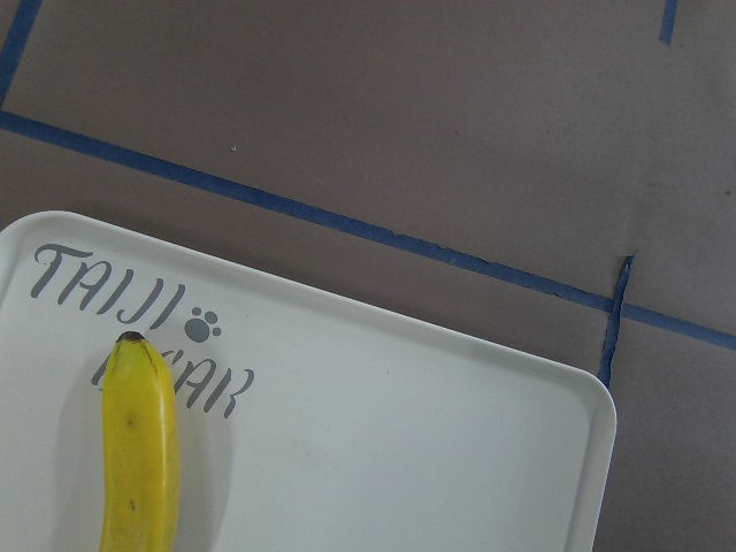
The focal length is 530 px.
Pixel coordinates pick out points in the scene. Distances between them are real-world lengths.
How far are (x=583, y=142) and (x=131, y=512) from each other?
0.357 m

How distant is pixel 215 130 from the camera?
1.035ft

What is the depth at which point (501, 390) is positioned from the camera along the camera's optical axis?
0.342 m

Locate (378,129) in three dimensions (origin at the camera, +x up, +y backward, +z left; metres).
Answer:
(0.095, -0.340, -0.007)

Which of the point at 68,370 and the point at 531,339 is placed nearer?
the point at 68,370

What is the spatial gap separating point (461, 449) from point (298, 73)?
0.833ft

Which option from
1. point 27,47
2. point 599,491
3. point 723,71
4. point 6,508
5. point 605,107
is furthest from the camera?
point 723,71

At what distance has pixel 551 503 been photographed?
1.126 ft

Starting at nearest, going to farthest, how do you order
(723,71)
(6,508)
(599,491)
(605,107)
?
(6,508), (599,491), (605,107), (723,71)

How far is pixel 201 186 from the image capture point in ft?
1.019

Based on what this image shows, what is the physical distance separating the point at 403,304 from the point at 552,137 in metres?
0.159

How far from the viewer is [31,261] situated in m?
0.283

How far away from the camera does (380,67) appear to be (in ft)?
1.128

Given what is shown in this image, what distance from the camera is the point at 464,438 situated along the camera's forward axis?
1.094 feet

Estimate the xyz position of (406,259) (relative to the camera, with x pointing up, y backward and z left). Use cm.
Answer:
(1.2, -33.7, -2.4)

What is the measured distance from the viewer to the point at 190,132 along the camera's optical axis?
31.2 cm

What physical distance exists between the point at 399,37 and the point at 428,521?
0.306m

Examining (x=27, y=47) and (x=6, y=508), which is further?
(x=27, y=47)

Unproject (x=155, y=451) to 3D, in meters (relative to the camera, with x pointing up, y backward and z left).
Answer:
(-0.083, -0.258, 0.103)

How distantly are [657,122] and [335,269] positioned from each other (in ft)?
0.872

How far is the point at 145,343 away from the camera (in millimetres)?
274

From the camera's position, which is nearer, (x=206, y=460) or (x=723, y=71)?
(x=206, y=460)

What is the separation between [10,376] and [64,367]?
1.02 inches
